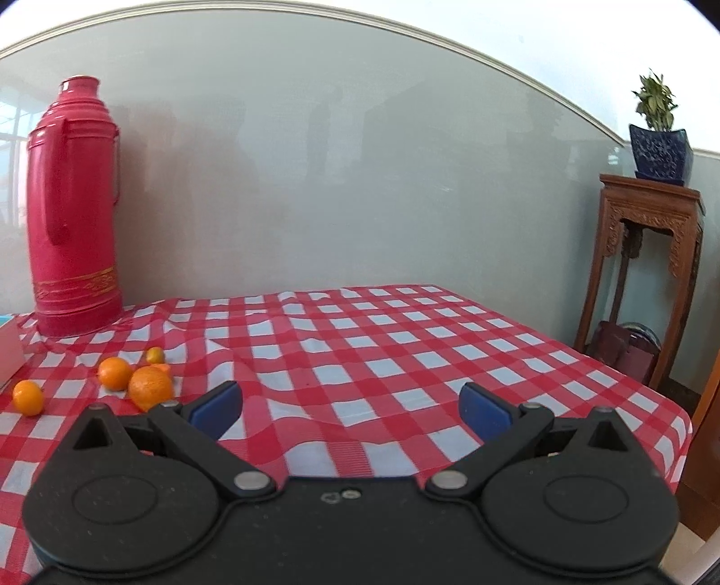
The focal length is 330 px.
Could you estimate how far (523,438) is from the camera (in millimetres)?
69

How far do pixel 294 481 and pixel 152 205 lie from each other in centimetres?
56.2

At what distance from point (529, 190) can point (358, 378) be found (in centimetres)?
72.1

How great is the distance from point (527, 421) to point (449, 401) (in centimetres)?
21.7

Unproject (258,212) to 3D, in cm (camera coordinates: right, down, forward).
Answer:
(-16.0, -15.9, 54.3)

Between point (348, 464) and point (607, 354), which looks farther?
point (607, 354)

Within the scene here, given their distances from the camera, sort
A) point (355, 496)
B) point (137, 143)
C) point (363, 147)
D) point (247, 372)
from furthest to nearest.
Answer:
point (363, 147) → point (137, 143) → point (247, 372) → point (355, 496)

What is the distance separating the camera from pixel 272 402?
24.5 cm

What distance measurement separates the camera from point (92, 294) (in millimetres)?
355

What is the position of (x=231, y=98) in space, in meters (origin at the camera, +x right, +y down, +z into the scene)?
(-0.207, -0.353, 0.464)

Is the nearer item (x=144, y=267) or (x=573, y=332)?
(x=144, y=267)

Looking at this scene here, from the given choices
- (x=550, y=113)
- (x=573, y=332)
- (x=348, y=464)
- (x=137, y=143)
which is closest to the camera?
(x=348, y=464)

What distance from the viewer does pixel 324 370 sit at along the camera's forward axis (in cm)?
33.3

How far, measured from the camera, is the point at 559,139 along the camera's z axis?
0.740m

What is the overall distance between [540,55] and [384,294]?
2.856 ft

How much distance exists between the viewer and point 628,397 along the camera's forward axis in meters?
0.261

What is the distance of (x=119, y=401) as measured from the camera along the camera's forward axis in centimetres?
23.7

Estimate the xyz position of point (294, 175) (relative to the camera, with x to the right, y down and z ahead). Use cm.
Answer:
(-10.0, -22.7, 54.6)

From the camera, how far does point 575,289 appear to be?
0.930 metres

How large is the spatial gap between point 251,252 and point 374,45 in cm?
47.9

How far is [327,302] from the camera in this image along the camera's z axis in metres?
0.541

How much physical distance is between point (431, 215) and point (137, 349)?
0.581 metres

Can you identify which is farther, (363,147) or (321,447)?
(363,147)
